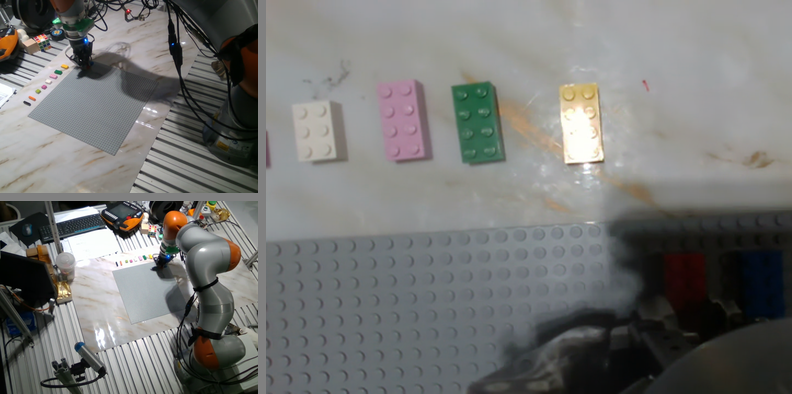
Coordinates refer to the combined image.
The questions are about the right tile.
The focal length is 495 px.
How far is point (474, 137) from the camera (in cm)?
20.5
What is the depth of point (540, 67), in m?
0.21
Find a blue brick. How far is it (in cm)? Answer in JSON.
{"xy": [764, 281], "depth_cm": 20.5}
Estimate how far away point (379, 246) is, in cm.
21.2
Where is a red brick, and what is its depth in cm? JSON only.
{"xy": [687, 277], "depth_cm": 20.8}
